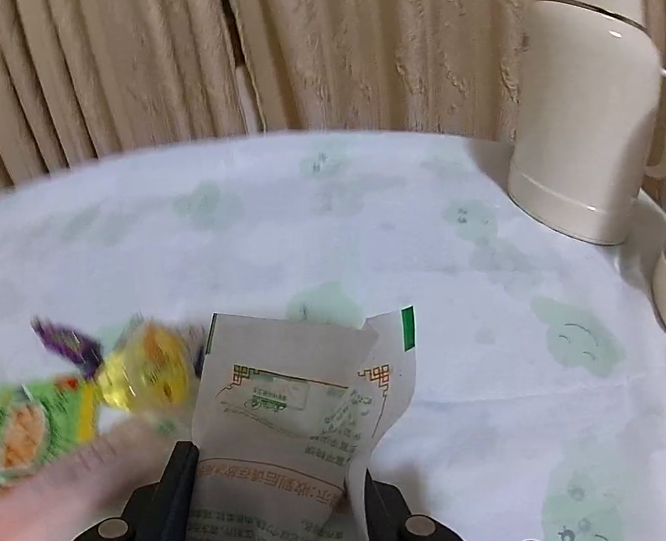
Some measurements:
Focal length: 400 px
From the yellow jelly cup at pixel 145,373 to the purple candy at pixel 67,344 it is 9 cm.
In terms of distance to the camera, between the pink packet at pixel 61,493 and pixel 579,398 the larger belongs to pixel 579,398.
In camera coordinates, pixel 455,126 has a depth of 85 cm.
In camera coordinates, pixel 365,29 has a depth of 72 cm.
The depth of the yellow jelly cup at pixel 145,373 is 15 cm.
The distance from the camera to the purple candy at pixel 67,344 comes out to 19 cm.
The camera is separated from pixel 65,516 by 11 cm.
